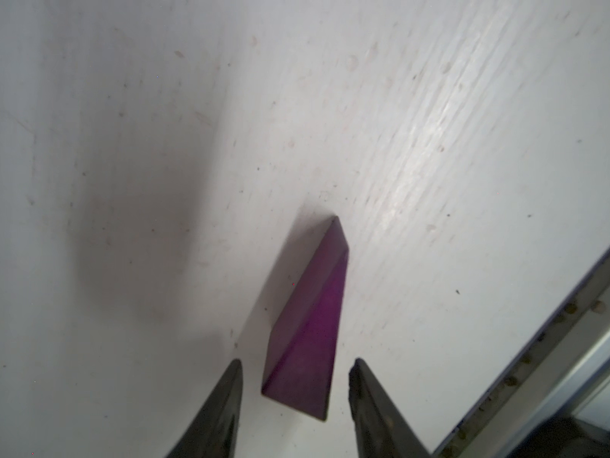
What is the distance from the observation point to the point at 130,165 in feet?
0.303

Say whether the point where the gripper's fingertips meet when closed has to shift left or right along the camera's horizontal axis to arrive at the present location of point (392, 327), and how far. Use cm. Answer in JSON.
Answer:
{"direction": "right", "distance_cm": 4.1}

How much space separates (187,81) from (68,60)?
0.040 meters

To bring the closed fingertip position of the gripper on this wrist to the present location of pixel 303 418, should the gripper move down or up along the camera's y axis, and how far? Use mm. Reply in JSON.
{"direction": "down", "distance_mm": 42}

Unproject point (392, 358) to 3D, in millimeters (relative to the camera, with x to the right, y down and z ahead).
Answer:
(39, 55, 120)

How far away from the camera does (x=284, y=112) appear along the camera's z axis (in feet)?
0.283

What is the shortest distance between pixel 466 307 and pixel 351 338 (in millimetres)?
49

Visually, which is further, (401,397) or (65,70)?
(401,397)

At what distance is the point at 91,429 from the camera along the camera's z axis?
139 mm

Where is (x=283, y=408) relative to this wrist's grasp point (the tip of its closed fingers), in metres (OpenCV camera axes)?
(-0.007, 0.036, 0.035)

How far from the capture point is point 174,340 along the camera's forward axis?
118 millimetres

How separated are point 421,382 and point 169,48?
0.163 meters

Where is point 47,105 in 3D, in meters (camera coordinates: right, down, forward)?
(-0.091, -0.040, 0.086)

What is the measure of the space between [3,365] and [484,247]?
0.752 ft

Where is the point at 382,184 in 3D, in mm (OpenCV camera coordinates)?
(28, -15, 94)

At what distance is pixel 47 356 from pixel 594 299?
0.255 m

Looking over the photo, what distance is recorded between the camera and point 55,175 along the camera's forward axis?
0.307ft

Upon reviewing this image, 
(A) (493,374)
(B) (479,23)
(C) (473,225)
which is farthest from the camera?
(A) (493,374)

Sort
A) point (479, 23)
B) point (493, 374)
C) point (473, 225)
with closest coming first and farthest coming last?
point (479, 23)
point (473, 225)
point (493, 374)

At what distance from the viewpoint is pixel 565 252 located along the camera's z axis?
0.102 m

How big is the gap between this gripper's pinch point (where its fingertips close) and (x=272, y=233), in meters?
0.048

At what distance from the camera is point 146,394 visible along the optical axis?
0.130m

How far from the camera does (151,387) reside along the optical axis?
12.8 cm

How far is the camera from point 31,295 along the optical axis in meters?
0.111

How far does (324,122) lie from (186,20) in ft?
0.171

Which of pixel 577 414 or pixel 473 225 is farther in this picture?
pixel 577 414

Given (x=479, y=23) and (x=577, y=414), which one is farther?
(x=577, y=414)
